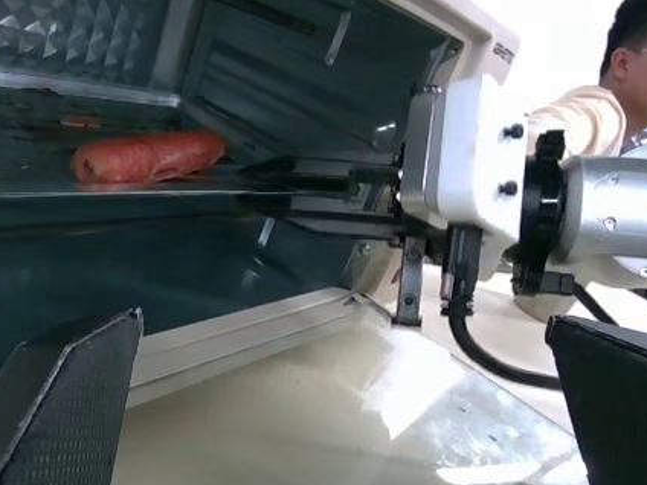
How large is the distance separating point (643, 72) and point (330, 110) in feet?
2.641

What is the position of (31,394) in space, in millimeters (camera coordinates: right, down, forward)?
(-33, 17, 65)

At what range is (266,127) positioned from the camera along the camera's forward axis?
444 mm

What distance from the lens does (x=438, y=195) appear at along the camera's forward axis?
0.745 ft

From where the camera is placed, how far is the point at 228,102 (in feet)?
1.524

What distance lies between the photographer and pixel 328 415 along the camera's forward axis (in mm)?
290

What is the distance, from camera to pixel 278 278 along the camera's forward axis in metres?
0.407

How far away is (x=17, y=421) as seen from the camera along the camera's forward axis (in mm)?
61

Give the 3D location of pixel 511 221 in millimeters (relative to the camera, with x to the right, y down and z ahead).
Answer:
(71, -8, 233)

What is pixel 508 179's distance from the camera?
23.1 cm

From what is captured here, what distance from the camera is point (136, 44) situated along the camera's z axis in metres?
0.444

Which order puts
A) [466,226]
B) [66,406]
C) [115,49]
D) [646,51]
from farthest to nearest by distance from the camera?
1. [646,51]
2. [115,49]
3. [466,226]
4. [66,406]

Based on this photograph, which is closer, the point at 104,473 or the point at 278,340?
the point at 104,473

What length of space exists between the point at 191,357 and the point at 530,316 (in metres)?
0.345

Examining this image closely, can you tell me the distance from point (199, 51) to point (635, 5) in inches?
32.84

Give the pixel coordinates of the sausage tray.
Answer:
[165, 188]

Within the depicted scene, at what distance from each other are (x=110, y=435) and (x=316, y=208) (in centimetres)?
22.5

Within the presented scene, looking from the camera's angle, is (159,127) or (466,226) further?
(159,127)
